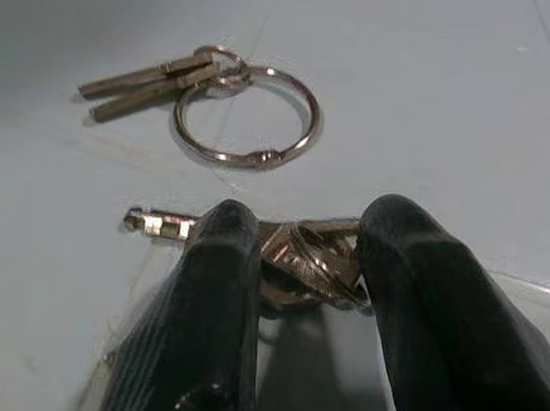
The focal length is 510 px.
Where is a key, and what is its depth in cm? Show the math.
Location: (101, 88)
Edges: (81, 94), (212, 57)
Size in the image = sqrt((212 - 81)**2 + (94 - 57)**2) = 136 px
Actual size ~ 4.1 cm
Depth = focal length * actual size / size in the image = 510 * 4.1 / 136 = 15.4 cm
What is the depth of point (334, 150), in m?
0.14
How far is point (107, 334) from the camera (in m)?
0.10
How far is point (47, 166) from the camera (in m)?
0.13
